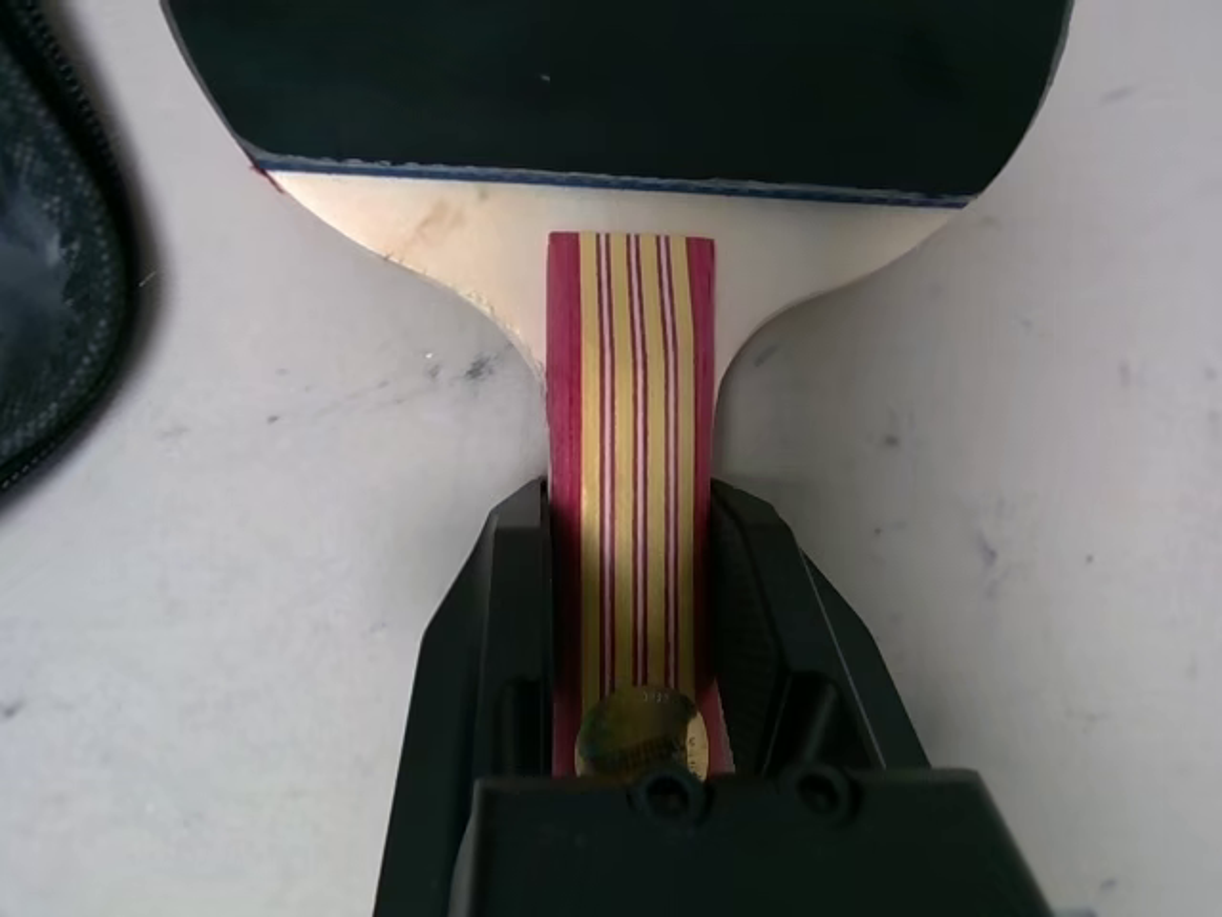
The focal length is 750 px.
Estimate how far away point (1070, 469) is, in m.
0.157
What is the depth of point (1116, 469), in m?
0.157
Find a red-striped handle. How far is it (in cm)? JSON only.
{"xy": [631, 537], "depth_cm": 11.4}
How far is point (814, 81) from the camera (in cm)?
12.8
